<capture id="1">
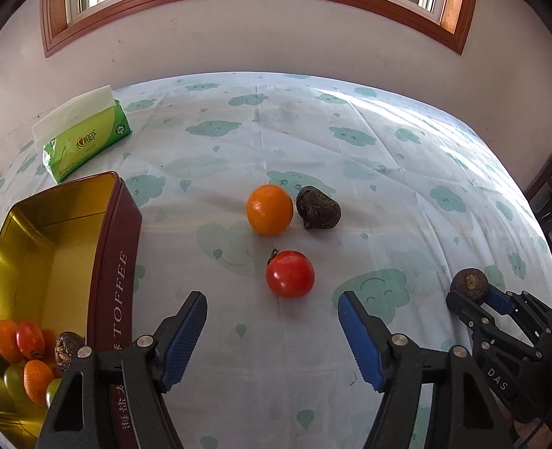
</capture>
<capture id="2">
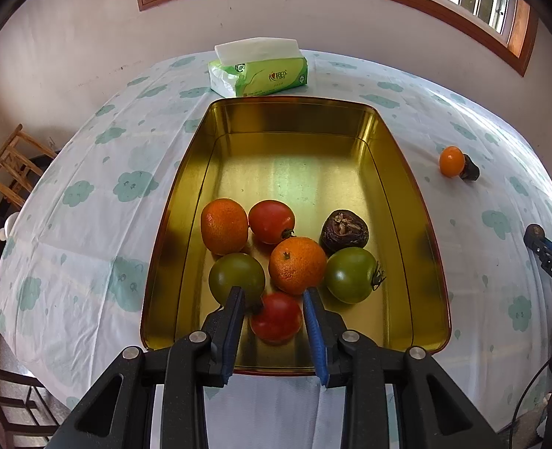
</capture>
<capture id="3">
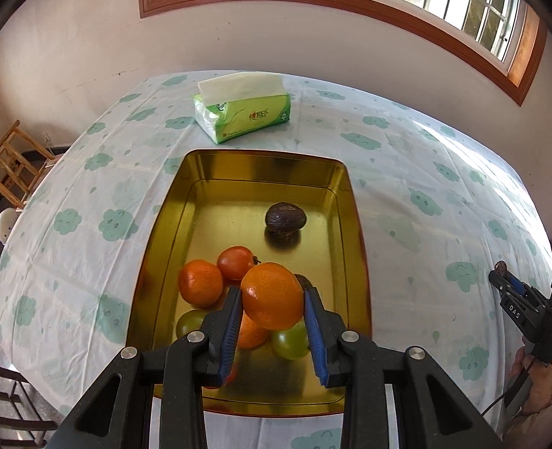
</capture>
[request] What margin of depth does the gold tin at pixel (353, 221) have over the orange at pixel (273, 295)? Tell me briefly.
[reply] About 0.096 m further away.
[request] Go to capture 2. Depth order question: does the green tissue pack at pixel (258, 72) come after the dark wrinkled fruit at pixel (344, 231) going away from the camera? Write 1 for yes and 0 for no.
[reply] 1
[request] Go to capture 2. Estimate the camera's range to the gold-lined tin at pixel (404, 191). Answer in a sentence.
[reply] It's about 0.163 m away.
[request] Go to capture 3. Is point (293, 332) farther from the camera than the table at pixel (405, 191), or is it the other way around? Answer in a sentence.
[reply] My answer is the table at pixel (405, 191).
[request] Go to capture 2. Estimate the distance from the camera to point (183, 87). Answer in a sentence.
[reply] Point (183, 87) sits about 0.348 m away.
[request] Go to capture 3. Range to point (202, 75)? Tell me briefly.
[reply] About 0.476 m.
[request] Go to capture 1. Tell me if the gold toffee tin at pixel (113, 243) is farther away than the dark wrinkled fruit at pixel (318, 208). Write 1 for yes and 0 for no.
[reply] 0
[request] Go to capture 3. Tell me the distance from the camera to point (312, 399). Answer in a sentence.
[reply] It's about 0.148 m away.
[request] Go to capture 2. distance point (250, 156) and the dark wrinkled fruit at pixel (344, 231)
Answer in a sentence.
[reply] My estimate is 0.127 m.
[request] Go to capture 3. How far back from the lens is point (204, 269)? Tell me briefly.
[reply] Roughly 0.172 m.
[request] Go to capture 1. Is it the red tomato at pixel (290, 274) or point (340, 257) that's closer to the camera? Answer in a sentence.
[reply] It looks like the red tomato at pixel (290, 274) is nearer.
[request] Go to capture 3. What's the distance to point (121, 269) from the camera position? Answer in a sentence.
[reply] That's 0.198 m.
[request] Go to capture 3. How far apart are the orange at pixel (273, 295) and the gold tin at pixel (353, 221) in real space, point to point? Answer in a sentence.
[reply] It's about 0.127 m.
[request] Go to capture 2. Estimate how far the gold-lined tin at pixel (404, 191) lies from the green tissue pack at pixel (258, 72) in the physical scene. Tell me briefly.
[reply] 0.247 m
